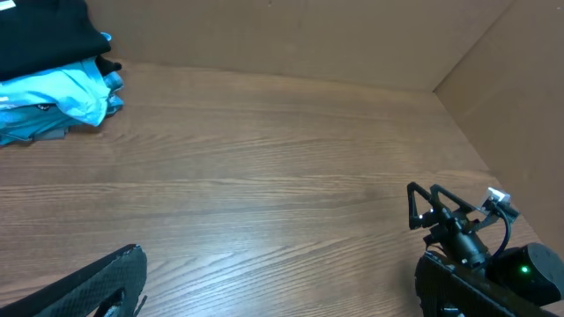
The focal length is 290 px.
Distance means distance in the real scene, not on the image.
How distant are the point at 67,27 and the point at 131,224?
0.380 m

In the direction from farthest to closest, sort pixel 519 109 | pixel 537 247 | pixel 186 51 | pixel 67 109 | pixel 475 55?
pixel 475 55, pixel 519 109, pixel 186 51, pixel 67 109, pixel 537 247

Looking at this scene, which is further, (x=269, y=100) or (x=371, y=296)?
(x=269, y=100)

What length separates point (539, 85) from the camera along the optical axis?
834 millimetres

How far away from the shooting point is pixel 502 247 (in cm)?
46.1

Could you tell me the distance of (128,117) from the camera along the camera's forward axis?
64.3cm

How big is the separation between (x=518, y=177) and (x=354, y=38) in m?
0.676

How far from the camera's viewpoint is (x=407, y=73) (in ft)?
3.404

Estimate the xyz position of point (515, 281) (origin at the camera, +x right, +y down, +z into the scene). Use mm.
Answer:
(316, 167, 386)

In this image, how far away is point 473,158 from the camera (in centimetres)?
97.3

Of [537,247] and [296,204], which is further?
[296,204]

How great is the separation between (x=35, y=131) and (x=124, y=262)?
0.612 m

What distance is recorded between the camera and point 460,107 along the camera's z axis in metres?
1.060

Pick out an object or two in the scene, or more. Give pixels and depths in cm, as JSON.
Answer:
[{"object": "green light", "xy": [525, 270], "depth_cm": 37.6}]

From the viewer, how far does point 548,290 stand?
1.184ft

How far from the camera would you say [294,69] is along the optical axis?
35.46 inches

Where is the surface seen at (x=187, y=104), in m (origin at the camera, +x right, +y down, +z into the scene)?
(-0.241, -0.139, 0.719)

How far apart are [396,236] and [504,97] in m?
0.639
